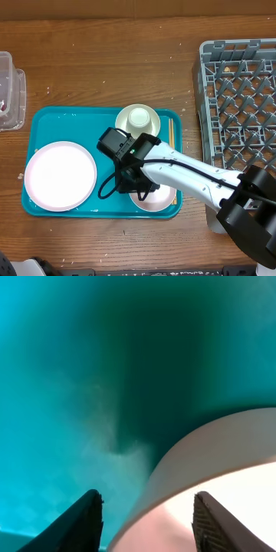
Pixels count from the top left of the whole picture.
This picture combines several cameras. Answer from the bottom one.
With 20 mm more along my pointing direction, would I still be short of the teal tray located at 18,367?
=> yes
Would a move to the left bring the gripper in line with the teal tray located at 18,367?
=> yes
